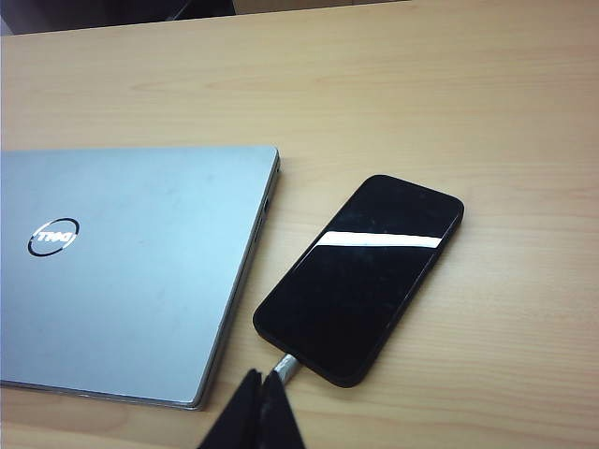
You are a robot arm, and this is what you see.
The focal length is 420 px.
the phone grip opening ... 79 millimeters
shallower of the silver laptop and the phone ... The phone
